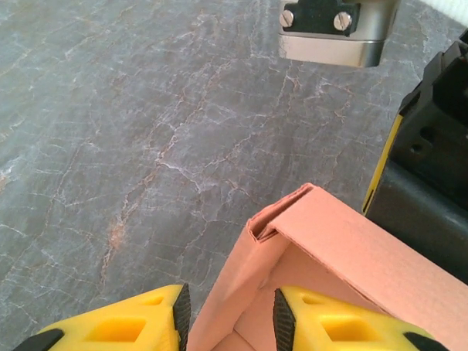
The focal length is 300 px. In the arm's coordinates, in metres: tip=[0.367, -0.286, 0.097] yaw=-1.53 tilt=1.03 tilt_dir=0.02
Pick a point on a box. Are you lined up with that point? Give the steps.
Box: at (307, 241)
Where the gripper would land, going straight down: (231, 305)
Error right in the image ≈ 0.020 m
Error up in the image ≈ 0.009 m
Image right, in the arm's axes = (cos(yaw), sin(yaw)) = (cos(-1.53), sin(-1.53)) = (0.041, -0.999)
Image up, in the arm's axes = (-sin(yaw), cos(yaw)) = (0.999, 0.041)
Move = error right * image right + error up * image up = 0.020 * (0.041, -0.999) + 0.009 * (0.999, 0.041) = (0.010, -0.020) m
Goal = tip + move = (0.367, -0.286) + (0.010, -0.020) = (0.377, -0.306) m
Distance to move = sqrt(0.010^2 + (-0.020)^2) = 0.022 m
Lined up (within 0.02 m)? 0.022 >= 0.02, so no
